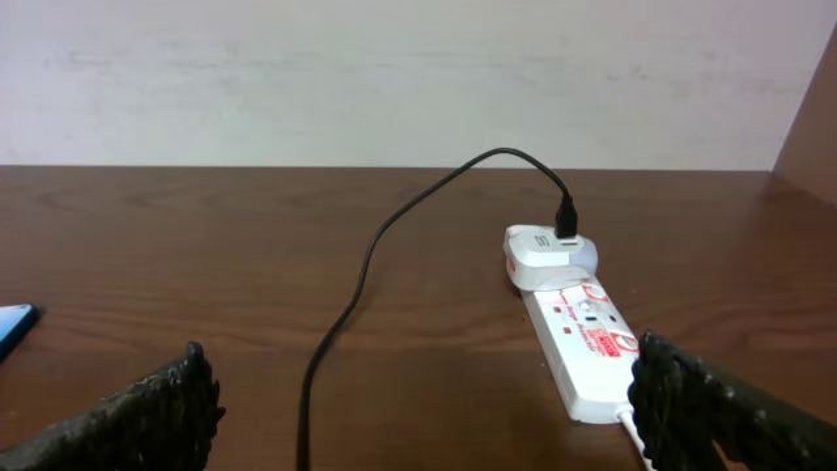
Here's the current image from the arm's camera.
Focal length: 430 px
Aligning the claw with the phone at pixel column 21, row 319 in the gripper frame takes 31 centimeters left and 13 centimeters down.
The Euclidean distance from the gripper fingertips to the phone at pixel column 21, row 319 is 39 centimeters.
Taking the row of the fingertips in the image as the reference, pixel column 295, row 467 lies below it.
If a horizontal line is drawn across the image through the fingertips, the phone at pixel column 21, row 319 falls above it.
